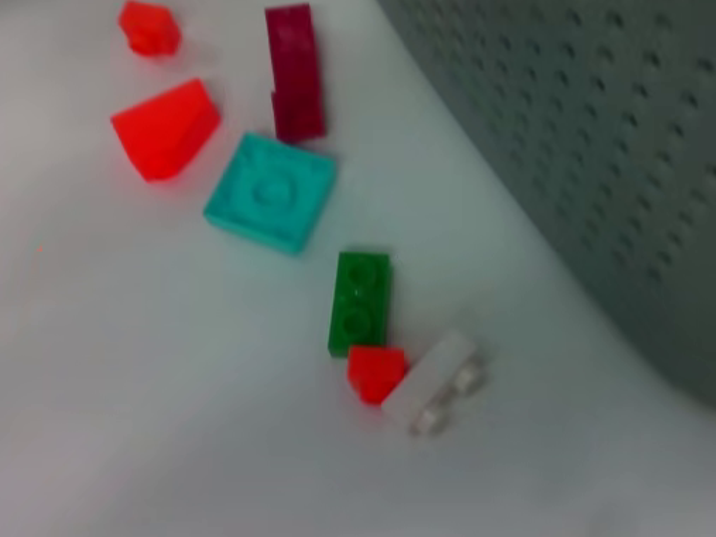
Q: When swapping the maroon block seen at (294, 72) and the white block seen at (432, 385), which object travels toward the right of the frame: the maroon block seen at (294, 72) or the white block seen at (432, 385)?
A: the maroon block
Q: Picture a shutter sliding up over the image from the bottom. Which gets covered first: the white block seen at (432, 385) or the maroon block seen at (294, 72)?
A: the white block
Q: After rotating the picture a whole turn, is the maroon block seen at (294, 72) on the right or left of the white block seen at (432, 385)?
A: left
